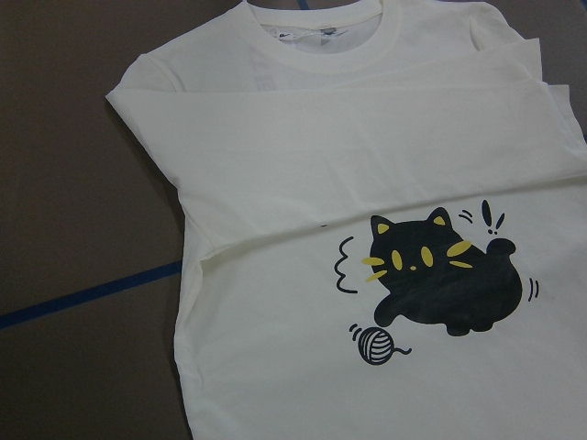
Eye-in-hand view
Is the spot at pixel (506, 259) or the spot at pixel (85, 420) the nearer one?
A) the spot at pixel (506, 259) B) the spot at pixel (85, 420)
B
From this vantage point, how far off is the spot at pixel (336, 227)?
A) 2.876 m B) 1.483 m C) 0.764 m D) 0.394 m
D
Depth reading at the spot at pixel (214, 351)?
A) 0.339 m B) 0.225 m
A
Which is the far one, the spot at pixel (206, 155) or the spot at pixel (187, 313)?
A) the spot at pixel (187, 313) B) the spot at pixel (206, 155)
B
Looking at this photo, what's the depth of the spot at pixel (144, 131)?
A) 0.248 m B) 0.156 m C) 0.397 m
C
